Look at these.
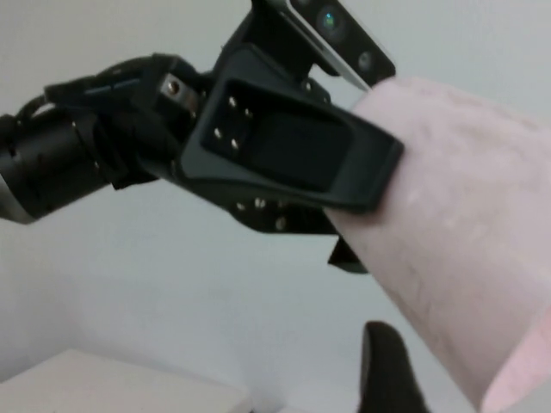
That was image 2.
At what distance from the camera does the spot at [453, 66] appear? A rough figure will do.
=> Approx. 59 centimeters
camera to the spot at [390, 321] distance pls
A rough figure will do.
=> Approx. 70 centimeters
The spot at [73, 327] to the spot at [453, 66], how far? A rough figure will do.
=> Approx. 92 centimeters
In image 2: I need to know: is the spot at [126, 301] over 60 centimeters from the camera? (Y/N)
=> Y
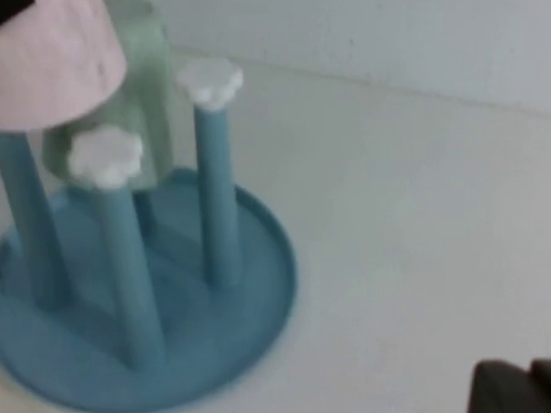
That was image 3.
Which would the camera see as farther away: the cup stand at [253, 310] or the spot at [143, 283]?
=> The cup stand at [253, 310]
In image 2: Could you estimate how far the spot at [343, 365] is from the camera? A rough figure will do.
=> Approx. 76 centimeters
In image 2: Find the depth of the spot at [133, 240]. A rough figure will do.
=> Approx. 93 centimeters
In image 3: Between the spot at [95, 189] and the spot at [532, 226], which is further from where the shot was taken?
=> The spot at [532, 226]
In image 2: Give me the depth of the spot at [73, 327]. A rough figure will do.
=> Approx. 113 centimeters
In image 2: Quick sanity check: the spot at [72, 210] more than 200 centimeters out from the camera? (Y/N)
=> N
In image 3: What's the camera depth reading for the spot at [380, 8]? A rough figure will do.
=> Approx. 55 centimeters
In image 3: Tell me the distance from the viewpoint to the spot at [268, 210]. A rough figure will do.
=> Approx. 48 centimeters
